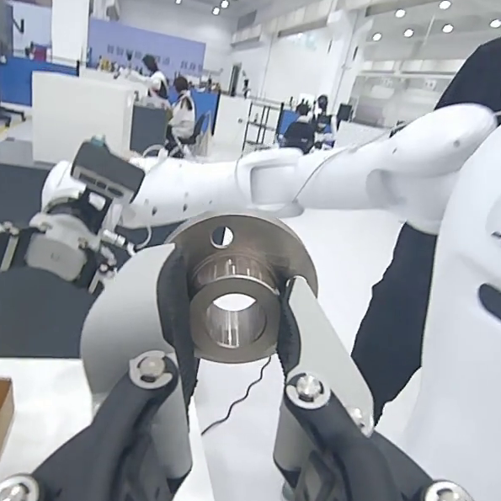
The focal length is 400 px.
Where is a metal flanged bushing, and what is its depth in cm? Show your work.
Pixel: (242, 261)
Opposite edges: (231, 214), (267, 356)
Apparent span = √((267 - 231)² + (356 - 214)²) = 146 px
Real span ≈ 4.9 cm
Distance from the camera = focal length · real span / apparent span = 400 · 4.9 / 146 = 13.4 cm
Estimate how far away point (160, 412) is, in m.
0.09
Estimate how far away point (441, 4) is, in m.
5.74
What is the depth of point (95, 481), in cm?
6.9
